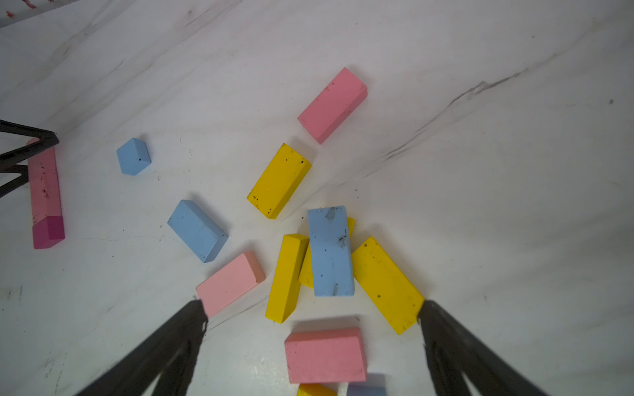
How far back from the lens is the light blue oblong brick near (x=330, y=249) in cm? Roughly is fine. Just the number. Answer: 16
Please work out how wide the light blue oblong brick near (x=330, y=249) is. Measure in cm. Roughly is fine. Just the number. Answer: 3
